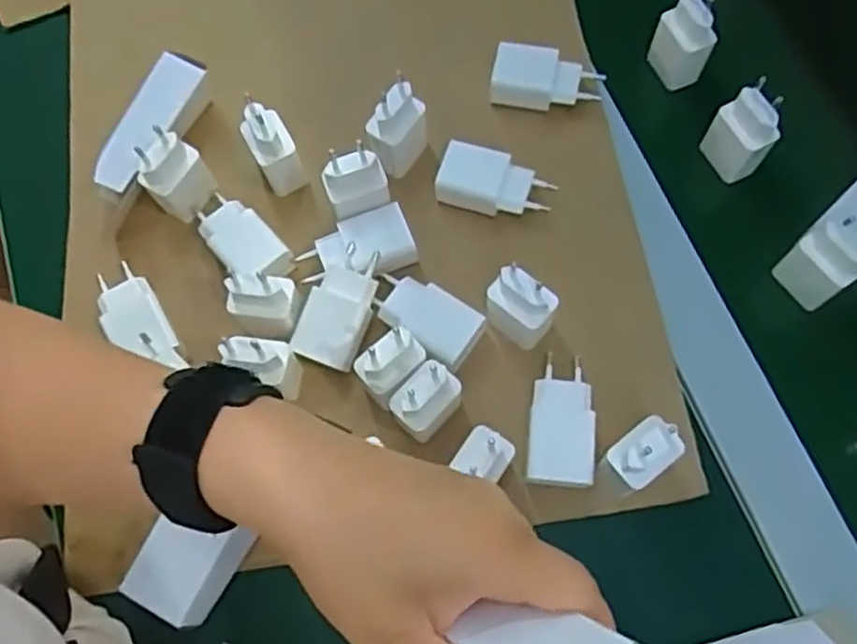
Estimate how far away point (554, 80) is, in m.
0.516
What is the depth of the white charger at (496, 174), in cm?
50.2
